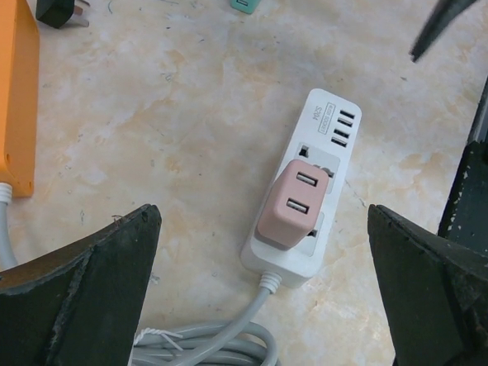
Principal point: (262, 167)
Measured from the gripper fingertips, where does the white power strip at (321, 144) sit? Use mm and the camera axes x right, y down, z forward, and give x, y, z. 45, -37, 123
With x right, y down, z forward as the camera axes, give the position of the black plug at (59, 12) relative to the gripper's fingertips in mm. -168, -147, 142
